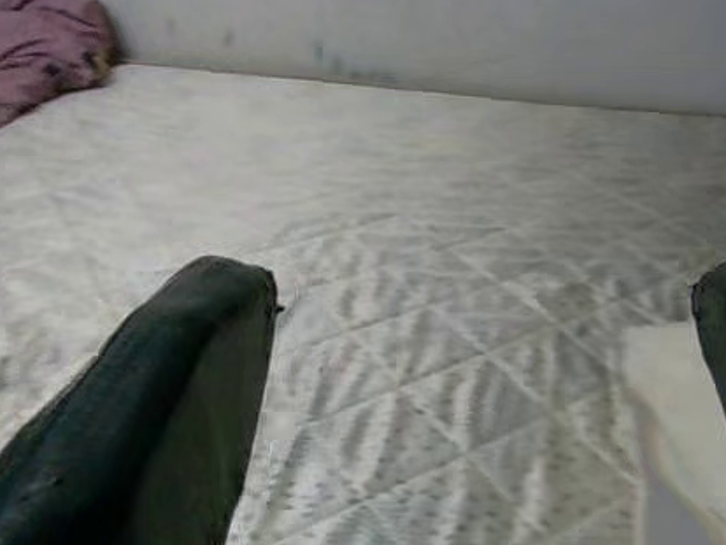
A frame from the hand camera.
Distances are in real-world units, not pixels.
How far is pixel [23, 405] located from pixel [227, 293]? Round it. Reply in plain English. The Euclidean distance from pixel [23, 405] to pixel [227, 293] measures 64 centimeters.
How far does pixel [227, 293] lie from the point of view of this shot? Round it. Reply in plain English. The camera depth at pixel [227, 293] is 9 centimeters.
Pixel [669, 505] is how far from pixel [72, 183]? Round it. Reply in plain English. Measured point to point, pixel [72, 183] and pixel [669, 505] are 86 centimeters apart.
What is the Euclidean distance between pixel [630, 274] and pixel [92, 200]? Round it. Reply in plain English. The distance of pixel [630, 274] from pixel [92, 200] is about 69 centimeters.
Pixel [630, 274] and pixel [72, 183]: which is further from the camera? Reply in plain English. Looking at pixel [630, 274] and pixel [72, 183], the one further back is pixel [72, 183].
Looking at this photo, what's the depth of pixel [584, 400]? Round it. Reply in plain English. The estimated depth of pixel [584, 400] from the camera is 63 centimeters.
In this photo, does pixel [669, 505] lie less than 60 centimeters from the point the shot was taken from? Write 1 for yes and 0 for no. 1
